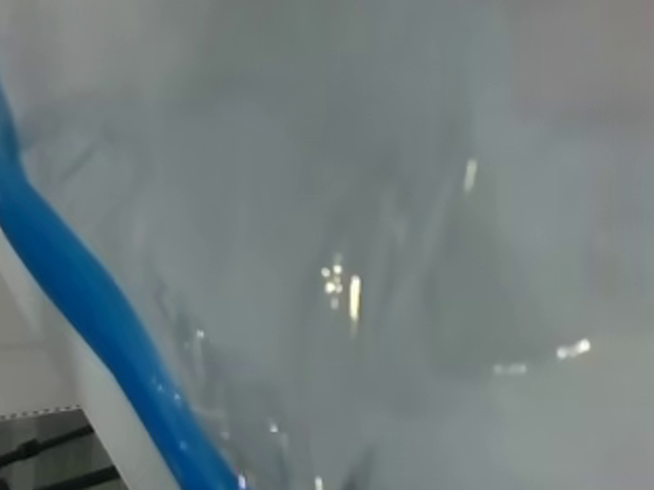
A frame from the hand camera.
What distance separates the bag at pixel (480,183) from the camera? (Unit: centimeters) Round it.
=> 32 cm
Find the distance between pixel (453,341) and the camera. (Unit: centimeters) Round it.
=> 32 cm
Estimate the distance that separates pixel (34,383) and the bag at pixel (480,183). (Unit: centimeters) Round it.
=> 121 cm
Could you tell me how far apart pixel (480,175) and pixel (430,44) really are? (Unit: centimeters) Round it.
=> 4 cm
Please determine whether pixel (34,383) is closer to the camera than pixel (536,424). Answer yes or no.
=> no
